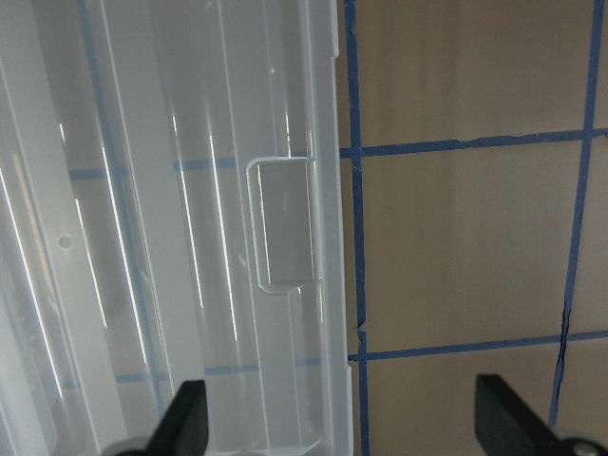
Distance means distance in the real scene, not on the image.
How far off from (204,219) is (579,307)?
438 millimetres

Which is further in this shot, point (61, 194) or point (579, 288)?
point (579, 288)

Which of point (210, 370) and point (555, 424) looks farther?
point (555, 424)

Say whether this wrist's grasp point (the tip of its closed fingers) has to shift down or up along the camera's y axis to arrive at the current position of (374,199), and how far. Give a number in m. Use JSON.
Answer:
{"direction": "up", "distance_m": 0.088}

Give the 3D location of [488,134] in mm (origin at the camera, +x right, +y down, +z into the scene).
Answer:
(184, -94, 445)

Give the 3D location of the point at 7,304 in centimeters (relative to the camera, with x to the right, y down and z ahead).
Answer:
(-29.4, 7.5, 43.3)

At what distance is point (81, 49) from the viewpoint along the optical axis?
0.403m

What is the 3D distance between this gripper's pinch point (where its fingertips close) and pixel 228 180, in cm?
31.8

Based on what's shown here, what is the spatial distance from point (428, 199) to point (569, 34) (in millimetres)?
203

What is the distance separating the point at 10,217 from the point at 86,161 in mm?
91

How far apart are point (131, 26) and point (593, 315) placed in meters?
0.583

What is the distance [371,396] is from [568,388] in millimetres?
246

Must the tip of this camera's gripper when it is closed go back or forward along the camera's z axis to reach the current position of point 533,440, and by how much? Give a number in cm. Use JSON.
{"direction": "back", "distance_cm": 5.1}

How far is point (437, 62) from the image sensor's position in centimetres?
42.2

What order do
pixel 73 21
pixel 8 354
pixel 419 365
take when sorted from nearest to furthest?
pixel 73 21
pixel 8 354
pixel 419 365

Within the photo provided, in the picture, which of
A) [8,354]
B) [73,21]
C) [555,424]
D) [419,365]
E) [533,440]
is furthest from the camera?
[555,424]

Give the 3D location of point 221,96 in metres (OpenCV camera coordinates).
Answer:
(-0.080, -0.126, 0.422)

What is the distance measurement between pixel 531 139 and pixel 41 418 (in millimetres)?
580

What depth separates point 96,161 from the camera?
43.3 cm

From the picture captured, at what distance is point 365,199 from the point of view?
0.459 metres

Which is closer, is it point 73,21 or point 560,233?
point 73,21

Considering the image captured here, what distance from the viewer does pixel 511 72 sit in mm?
428

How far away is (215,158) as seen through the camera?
0.439 m

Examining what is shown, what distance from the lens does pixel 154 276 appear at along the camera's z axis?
1.554 ft

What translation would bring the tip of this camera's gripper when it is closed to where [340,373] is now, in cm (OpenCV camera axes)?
(1.1, 3.8, 13.0)

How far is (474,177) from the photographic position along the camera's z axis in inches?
18.02

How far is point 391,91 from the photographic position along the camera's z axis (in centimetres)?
42.8
